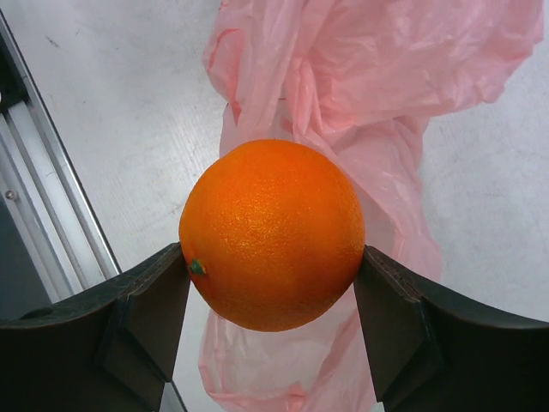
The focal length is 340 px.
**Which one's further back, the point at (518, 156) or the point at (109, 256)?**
point at (109, 256)

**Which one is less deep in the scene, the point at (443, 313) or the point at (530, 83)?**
point at (443, 313)

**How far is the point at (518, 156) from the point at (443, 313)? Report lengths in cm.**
32.1

